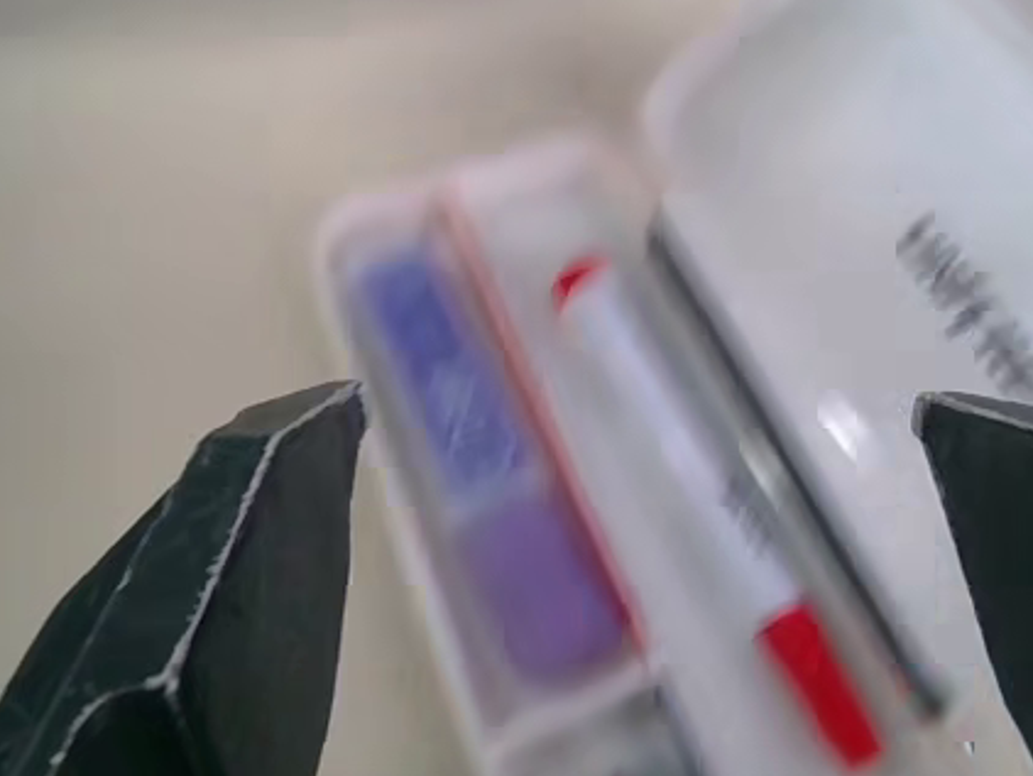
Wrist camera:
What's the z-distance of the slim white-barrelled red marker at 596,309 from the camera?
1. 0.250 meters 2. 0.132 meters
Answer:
1.
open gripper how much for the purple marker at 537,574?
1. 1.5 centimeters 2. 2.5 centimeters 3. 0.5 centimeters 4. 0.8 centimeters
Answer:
2.
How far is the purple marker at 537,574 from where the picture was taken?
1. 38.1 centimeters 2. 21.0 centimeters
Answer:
2.
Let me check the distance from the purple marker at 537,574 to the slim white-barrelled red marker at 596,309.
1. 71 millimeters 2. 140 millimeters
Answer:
1.
